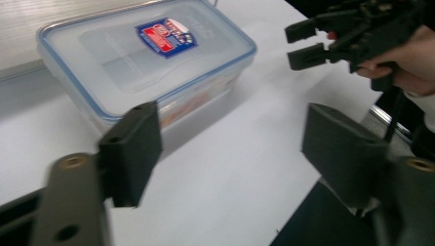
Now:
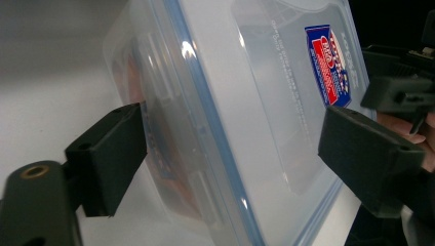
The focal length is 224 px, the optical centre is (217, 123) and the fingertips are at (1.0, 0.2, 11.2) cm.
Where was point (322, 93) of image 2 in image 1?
[153, 49]
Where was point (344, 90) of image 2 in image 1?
[185, 42]
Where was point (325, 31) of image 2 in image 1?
[161, 21]
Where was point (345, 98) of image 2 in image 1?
[187, 46]
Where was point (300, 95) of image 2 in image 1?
[128, 54]
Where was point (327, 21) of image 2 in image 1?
[167, 16]
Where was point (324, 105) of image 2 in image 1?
[156, 53]
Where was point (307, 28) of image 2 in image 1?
[137, 26]
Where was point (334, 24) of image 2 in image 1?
[178, 14]
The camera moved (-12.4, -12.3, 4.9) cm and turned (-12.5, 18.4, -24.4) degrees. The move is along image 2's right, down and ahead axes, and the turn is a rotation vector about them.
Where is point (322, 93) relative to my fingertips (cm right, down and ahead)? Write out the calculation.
Same point in image 1: (153, 49)
Lens distortion: small
Without the rotation = (153, 49) rotated by (12.5, -18.4, 24.4) degrees = (114, -70)
Disparity in x = 114 − 322 = -208 px
Pixels from centre = 114 − 217 = -103 px
Depth = (focal length × move right − pixels from centre × move ahead) ÷ disparity = (224 × (-12.4) − (-103) × 4.9) ÷ (-208) = (-2777.6 − (-504.7)) ÷ (-208) = -2272.9 ÷ (-208) = 10.9 cm
Right of the camera = (x − centre x) × depth ÷ focal length = (322 − 217) × 10.9 ÷ 224 = 5.1 cm
Down from the camera = (y − centre y) × depth ÷ focal length = (93 − 123) × 10.9 ÷ 224 = -1.5 cm
From the fingertips = (right, down, depth) − fingertips = (5.1, -1.5, 10.9) − (1.0, 0.2, 11.2) = (4.1, -1.7, -0.3) cm
Is that point where the fingertips would close? maybe
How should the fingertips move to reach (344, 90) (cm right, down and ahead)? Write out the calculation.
Same point in image 1: (185, 42)
Lens distortion: small
Without the rotation = (185, 42) rotated by (12.5, -18.4, 24.4) degrees = (156, -52)
Disparity in x = 156 − 344 = -188 px
Pixels from centre = 156 − 217 = -61 px
Depth = (focal length × move right − pixels from centre × move ahead) ÷ disparity = (224 × (-12.4) − (-61) × 4.9) ÷ (-188) = (-2777.6 − (-298.9)) ÷ (-188) = -2478.7 ÷ (-188) = 13.2 cm
Right of the camera = (x − centre x) × depth ÷ focal length = (344 − 217) × 13.2 ÷ 224 = 7.5 cm
Down from the camera = (y − centre y) × depth ÷ focal length = (90 − 123) × 13.2 ÷ 224 = -1.9 cm
From the fingertips = (right, down, depth) − fingertips = (7.5, -1.9, 13.2) − (1.0, 0.2, 11.2) = (6.5, -2.1, 2.0) cm
Is that point where the fingertips would close? no
